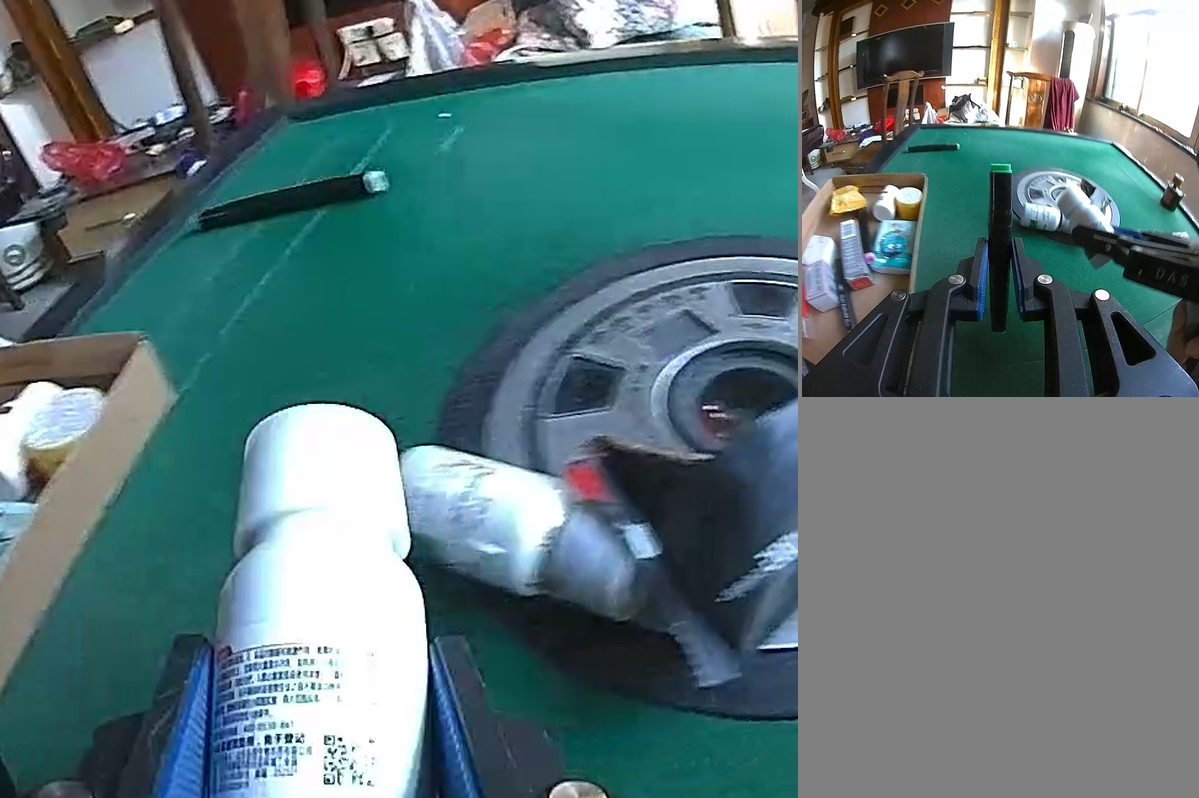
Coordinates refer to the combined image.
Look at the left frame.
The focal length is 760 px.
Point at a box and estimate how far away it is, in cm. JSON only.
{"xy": [71, 537], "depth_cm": 30.4}
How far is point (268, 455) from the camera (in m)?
0.131
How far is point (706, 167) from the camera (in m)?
0.361
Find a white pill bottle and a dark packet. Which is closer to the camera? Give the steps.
White pill bottle: pixel (322, 648), depth ≈ 10.2 cm
Dark packet: pixel (797, 487), depth ≈ 16.1 cm
Comparison: 10.2 < 16.1
Closer: white pill bottle
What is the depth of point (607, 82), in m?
0.496
